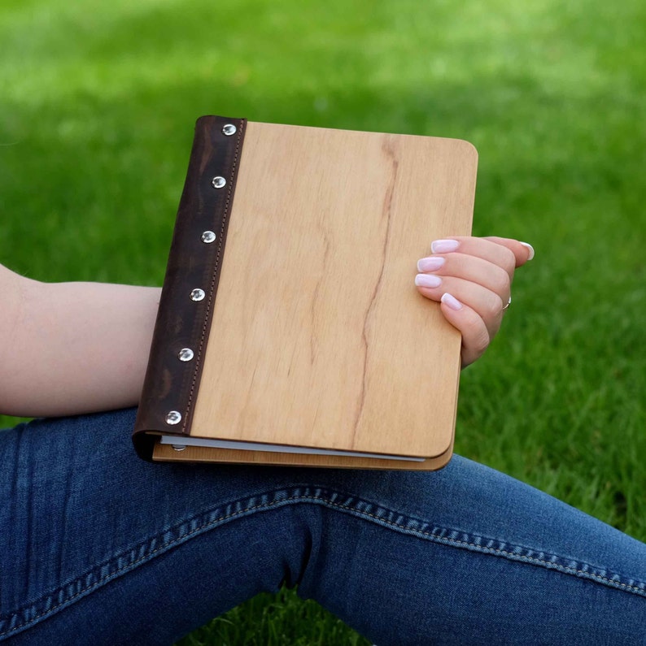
[INFO] the wood cover notebook at (307,301) to the leather spine at (186,279) straight line (centimetres): 7.9
[INFO] depth of the wood cover notebook (centimetres): 78.7
[INFO] lens-to-leather spine distance (centimetres): 80.4
[INFO] the point at (99,349) camera distance (centimetres): 83.9
[INFO] the point at (581,550) depth estimate (centimetres): 81.2
